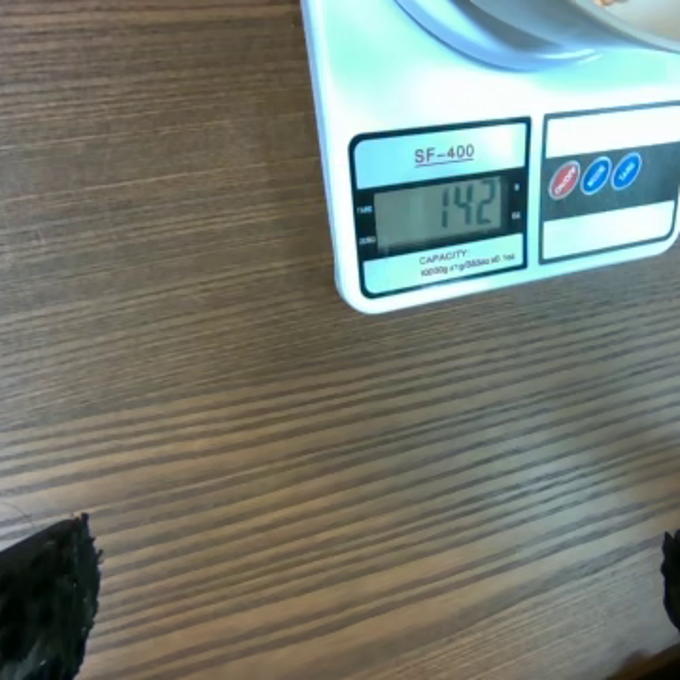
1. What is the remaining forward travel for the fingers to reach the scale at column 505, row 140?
Approximately 15.2 cm
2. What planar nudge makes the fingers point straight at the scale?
Right: 3.9 cm, up: 4.1 cm
